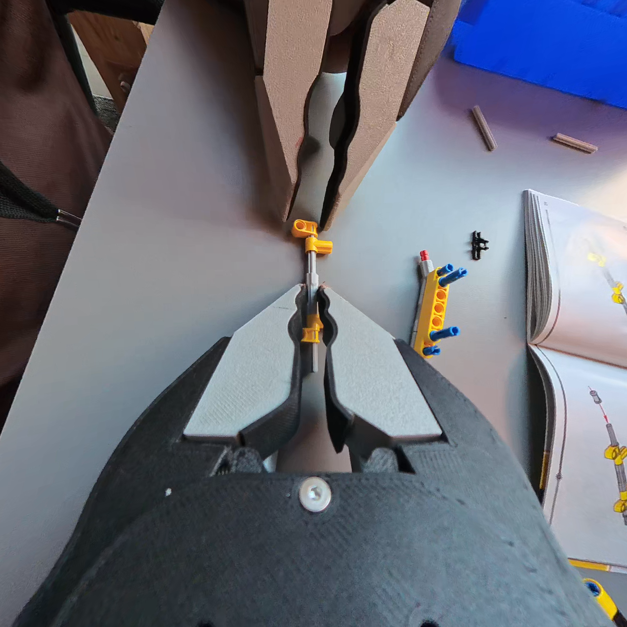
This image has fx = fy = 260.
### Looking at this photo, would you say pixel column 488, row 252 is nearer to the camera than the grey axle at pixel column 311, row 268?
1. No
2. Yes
1. No

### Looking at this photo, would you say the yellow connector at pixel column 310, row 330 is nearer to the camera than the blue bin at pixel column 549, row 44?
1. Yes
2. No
1. Yes

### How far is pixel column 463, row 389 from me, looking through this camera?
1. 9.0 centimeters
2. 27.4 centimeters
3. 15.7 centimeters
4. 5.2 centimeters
3. 15.7 centimeters

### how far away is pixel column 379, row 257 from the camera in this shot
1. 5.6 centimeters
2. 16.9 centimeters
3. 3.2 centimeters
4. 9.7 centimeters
2. 16.9 centimeters

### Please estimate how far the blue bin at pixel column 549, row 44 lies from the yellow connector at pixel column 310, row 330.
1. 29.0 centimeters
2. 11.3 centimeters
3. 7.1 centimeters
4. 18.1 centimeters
1. 29.0 centimeters

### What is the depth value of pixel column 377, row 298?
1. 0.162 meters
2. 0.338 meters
1. 0.162 meters

